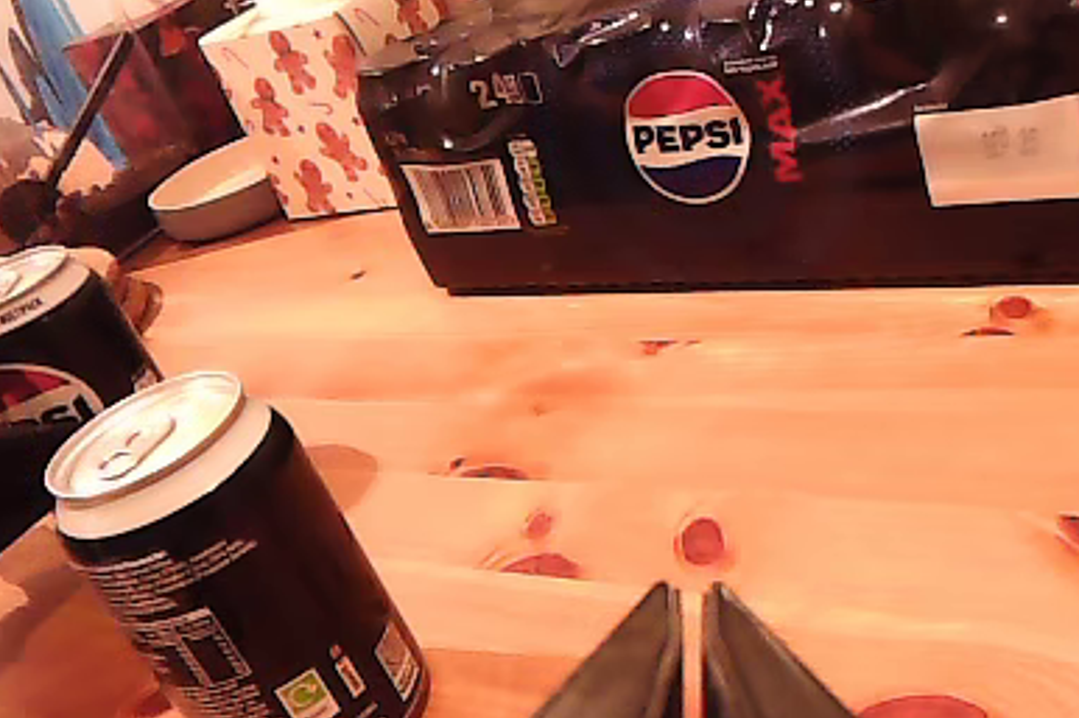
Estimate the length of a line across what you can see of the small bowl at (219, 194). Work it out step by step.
Physical span ≈ 7.7 cm
Opposite edges: (160, 220), (265, 175)
Span in pixels = √((265 − 160)² + (220 − 175)²) = 114 px
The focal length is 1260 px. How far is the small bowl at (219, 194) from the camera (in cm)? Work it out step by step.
Distance from the camera = focal length × physical span ÷ span in pixels = 1260 × 7.7 ÷ 114 = 85.1 cm
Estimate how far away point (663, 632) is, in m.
0.12
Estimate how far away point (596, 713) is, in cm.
9.9
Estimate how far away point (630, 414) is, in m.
0.49
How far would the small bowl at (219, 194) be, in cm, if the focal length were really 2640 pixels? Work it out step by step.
Distance from the camera = focal length × physical span ÷ span in pixels = 2640 × 7.7 ÷ 114 = 178.3 cm
